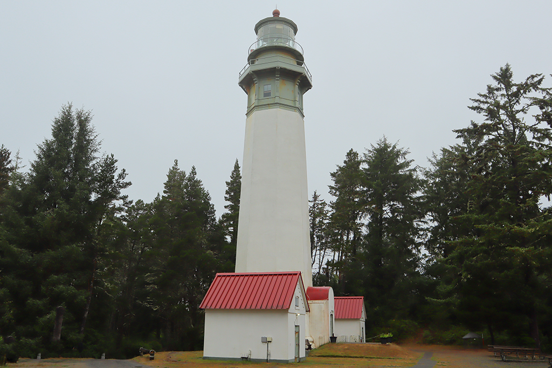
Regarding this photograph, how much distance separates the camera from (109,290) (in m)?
32.8

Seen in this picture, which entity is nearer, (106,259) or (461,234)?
(106,259)

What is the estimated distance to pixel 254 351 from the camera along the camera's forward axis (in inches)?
683

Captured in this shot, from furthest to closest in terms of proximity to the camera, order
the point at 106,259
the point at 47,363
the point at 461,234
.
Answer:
the point at 461,234 → the point at 106,259 → the point at 47,363

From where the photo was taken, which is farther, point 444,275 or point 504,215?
point 444,275

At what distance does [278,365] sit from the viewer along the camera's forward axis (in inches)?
652

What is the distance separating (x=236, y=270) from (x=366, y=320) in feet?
59.6

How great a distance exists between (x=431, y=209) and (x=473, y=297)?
14.7 metres

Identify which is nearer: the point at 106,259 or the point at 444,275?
the point at 106,259

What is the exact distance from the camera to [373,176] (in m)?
44.6

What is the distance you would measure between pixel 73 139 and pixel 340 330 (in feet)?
78.7

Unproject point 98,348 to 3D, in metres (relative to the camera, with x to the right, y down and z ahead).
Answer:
(-12.39, 11.51, 28.94)

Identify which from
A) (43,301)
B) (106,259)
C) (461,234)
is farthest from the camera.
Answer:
(461,234)

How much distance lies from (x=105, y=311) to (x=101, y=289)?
2.31 m

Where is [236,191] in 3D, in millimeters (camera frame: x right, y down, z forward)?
(-4170, 805, 44250)

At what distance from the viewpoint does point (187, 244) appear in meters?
36.1

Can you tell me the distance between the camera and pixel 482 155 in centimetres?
2683

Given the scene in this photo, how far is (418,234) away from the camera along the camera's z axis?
42031mm

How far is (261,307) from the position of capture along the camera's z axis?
57.0ft

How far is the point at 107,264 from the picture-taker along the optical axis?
98.6ft

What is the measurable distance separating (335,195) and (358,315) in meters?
17.8

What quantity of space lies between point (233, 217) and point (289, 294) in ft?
77.0

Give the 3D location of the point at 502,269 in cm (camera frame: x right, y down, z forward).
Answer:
(1402, 527, 2566)
